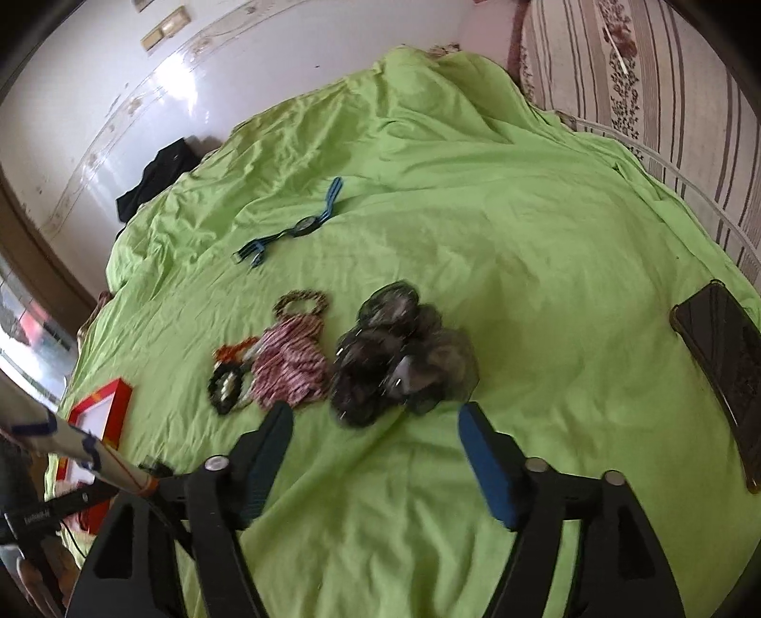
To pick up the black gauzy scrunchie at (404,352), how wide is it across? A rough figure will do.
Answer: The breadth of the black gauzy scrunchie at (404,352) is about 8 cm.
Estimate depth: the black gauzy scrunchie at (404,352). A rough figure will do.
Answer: From the lens, the black gauzy scrunchie at (404,352) is about 15 cm away.
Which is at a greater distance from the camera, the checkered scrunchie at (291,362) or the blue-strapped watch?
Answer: Given the checkered scrunchie at (291,362) and the blue-strapped watch, the farther one from the lens is the blue-strapped watch.
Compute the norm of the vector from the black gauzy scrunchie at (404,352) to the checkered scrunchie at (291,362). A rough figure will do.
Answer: Taking depth into account, the black gauzy scrunchie at (404,352) and the checkered scrunchie at (291,362) are 11 cm apart.
